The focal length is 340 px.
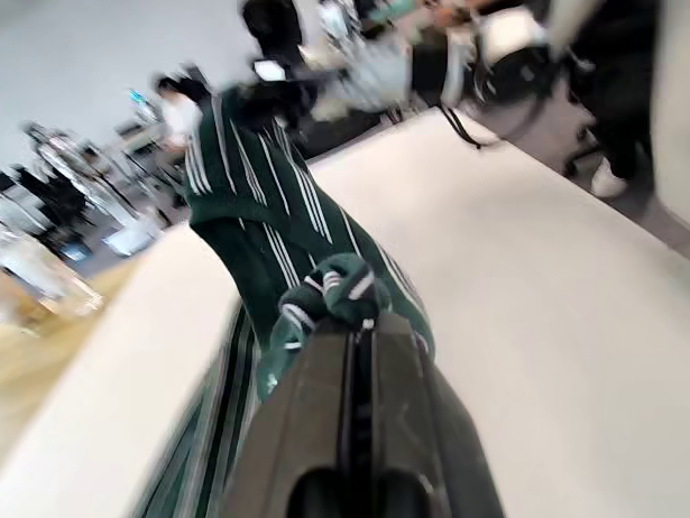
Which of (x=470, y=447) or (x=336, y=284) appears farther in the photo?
(x=336, y=284)

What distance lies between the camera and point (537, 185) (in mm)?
430

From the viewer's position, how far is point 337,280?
0.297ft

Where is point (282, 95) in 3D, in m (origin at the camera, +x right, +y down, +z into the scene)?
(-0.054, -0.140, 0.306)

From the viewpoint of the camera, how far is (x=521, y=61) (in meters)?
0.334

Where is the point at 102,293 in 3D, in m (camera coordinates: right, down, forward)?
(-0.551, 0.079, 0.783)

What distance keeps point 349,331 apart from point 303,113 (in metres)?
0.289

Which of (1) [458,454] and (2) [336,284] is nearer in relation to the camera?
(1) [458,454]

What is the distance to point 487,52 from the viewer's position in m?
0.336

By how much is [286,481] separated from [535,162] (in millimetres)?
530

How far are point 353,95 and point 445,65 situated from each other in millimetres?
92

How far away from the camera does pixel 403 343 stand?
7.0 cm

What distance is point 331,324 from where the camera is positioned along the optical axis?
0.080 metres

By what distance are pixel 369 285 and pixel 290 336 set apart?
2.6 cm

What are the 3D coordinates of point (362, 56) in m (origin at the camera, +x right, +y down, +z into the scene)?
(0.017, -0.188, 0.332)

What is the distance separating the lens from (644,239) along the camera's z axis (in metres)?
0.303

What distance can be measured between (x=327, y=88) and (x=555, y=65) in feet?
0.730

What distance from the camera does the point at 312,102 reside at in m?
0.324

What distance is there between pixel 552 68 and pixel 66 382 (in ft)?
2.573

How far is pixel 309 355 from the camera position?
6.8 cm
